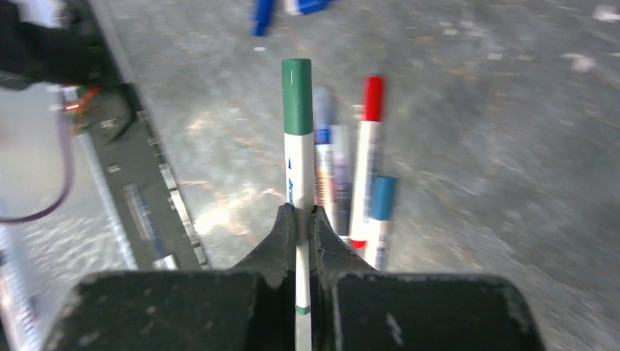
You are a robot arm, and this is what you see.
Operator: distance from camera to the spot at pixel (221, 36), in cm?
Robot: ~29.1 cm.
Operator: How far is the spot at pixel (311, 157) from where the picture was taken, in cm?
Robot: ~13.6 cm.
Operator: what is distance between the spot at pixel (101, 225) and the spot at pixel (586, 225)
In cm, please.
Robot: ~49.4 cm.
Operator: Is the spot at pixel (270, 133) farther from the camera than the spot at pixel (433, 18)? (Y/N)
Robot: Y.
Operator: Say which is more distant from the camera: the spot at pixel (101, 225) or the spot at pixel (510, 256).
Robot: The spot at pixel (101, 225).
Operator: Estimate the distance between the camera and the spot at pixel (586, 225). In cm, please.
Robot: ~17.4 cm.
Operator: how far is the spot at pixel (433, 18) from the spot at pixel (221, 36) in real life
In cm, please.
Robot: ~18.5 cm.
Operator: Estimate how far the spot at pixel (510, 256) lies from the spot at pixel (311, 157) in the physical scene. In cm, please.
Robot: ~14.7 cm.
